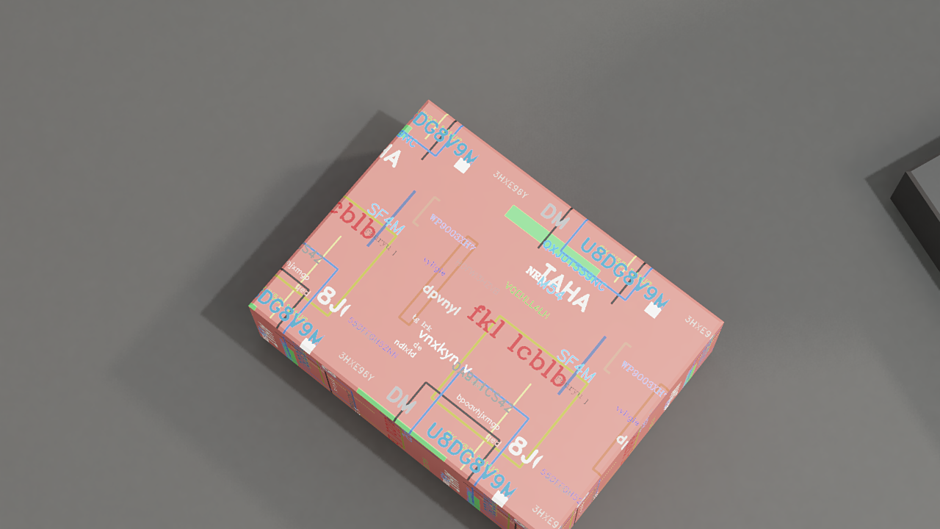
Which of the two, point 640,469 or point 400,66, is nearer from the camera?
point 640,469

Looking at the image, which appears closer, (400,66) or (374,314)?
(374,314)

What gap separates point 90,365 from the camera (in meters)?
0.489

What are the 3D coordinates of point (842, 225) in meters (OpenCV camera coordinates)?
(0.092, -0.010, 0.498)

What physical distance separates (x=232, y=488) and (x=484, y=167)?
97mm

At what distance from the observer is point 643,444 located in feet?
1.583

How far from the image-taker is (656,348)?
46.1 centimetres

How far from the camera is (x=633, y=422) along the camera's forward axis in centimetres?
45.6

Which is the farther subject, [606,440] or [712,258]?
[712,258]

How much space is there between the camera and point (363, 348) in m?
0.461

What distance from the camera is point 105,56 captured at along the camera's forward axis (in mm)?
514

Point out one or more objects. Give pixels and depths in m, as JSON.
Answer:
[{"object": "box", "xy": [485, 325], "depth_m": 0.463}]

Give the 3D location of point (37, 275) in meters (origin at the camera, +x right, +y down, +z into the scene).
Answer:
(-0.107, 0.003, 0.496)

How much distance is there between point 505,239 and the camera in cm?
46.9

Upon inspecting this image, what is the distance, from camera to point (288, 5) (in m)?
0.517

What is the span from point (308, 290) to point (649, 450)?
0.297ft

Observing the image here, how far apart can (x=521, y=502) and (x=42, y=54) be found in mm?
173

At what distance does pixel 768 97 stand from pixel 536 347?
0.322ft
